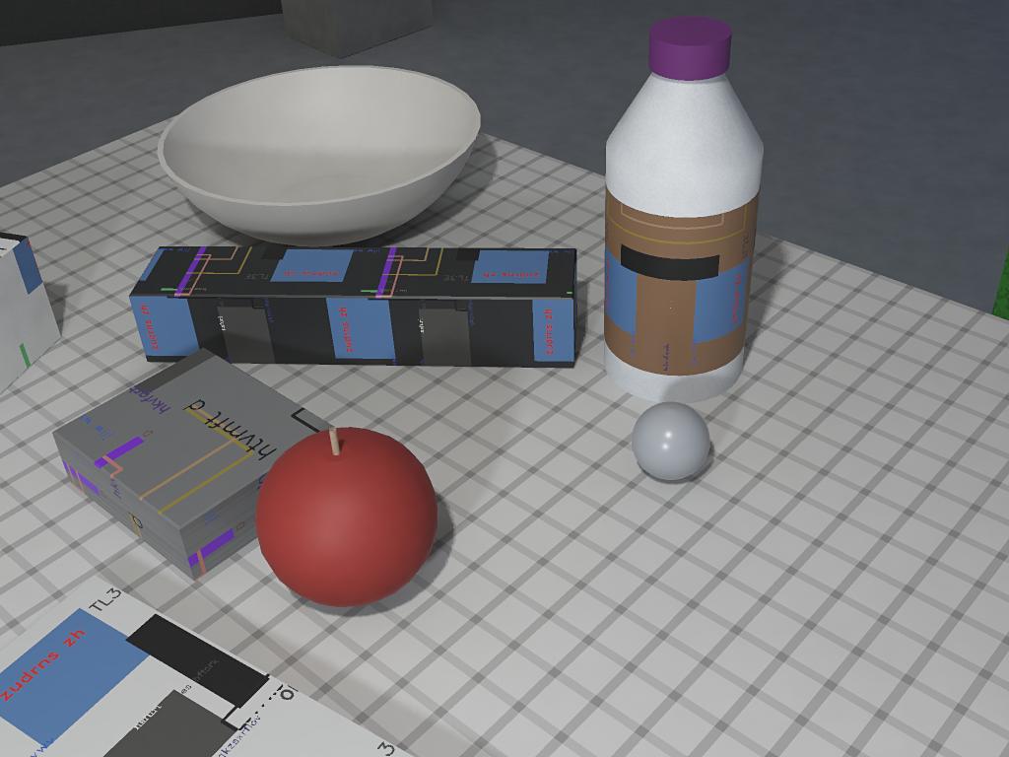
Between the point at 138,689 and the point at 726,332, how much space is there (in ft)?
0.859

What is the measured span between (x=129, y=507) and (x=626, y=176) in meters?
0.224

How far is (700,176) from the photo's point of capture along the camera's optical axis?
0.430 meters

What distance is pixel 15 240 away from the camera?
0.516 m

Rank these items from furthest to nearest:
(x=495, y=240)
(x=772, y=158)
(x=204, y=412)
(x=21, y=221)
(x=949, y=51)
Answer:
(x=949, y=51)
(x=772, y=158)
(x=21, y=221)
(x=495, y=240)
(x=204, y=412)

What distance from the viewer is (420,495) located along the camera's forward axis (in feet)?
1.284

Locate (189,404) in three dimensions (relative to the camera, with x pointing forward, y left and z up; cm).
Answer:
(46.3, 12.5, -1.0)

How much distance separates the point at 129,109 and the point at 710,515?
2894 millimetres

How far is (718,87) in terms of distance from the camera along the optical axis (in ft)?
1.410

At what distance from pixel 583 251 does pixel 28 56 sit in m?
3.226

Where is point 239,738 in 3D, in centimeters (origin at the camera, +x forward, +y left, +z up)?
(35.6, 8.1, -11.0)

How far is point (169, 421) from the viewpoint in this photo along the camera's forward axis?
1.492 ft

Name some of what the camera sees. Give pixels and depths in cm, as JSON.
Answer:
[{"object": "ball", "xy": [670, 441], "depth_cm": 43.6}, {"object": "box", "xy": [185, 456], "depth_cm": 43.7}]

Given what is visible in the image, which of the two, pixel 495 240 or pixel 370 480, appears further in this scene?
pixel 495 240

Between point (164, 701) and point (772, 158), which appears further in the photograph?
point (772, 158)

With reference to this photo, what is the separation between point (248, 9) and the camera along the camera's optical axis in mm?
3531

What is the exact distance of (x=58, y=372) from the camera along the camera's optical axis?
53.2 cm

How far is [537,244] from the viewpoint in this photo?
0.604 meters
